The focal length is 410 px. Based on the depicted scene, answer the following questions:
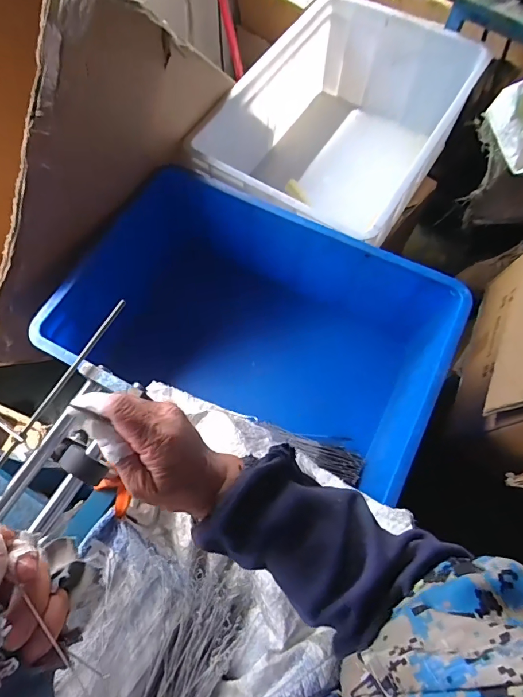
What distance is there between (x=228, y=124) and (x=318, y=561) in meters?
0.856

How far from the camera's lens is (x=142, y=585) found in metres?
0.430

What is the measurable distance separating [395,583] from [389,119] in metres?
1.197

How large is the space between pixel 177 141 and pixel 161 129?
5.3 cm

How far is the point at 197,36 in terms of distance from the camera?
4.234 ft

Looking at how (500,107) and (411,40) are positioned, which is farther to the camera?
(411,40)

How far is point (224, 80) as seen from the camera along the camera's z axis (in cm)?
83.9

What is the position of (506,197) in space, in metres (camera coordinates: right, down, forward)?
(0.644, -0.398, 1.088)

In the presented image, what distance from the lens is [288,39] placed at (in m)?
0.933

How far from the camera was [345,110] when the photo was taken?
1195mm

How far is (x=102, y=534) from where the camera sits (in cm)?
43.9

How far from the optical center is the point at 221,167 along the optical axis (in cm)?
79.6

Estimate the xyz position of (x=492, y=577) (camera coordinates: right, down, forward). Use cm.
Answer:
(13.6, 13.5, 24.4)

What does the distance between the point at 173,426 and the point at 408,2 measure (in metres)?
1.517

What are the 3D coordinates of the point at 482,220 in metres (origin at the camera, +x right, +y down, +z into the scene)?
(0.631, -0.365, 1.183)

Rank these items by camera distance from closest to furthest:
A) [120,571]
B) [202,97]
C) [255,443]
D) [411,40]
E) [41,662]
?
[41,662] → [120,571] → [255,443] → [202,97] → [411,40]

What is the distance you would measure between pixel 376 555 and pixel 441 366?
1.259 feet

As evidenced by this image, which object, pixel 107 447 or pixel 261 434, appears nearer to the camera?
pixel 107 447

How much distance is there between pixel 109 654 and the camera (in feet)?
1.331

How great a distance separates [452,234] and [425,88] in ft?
1.349

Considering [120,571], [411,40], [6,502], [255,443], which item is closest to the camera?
[6,502]

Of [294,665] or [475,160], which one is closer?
[294,665]

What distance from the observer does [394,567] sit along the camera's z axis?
0.299m
